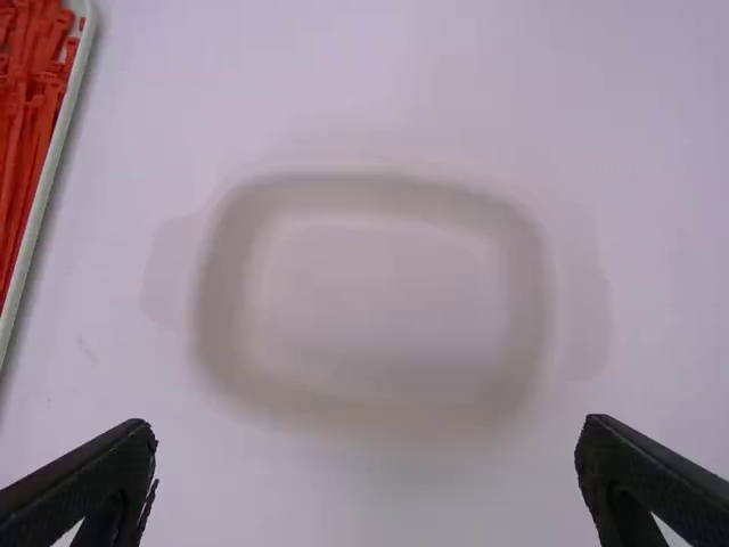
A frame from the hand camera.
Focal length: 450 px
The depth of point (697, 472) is 0.07 m.
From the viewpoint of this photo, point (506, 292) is 0.26 m away.
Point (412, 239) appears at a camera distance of 0.27 m.
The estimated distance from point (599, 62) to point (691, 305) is 0.17 m.
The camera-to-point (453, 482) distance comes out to 0.24 m.
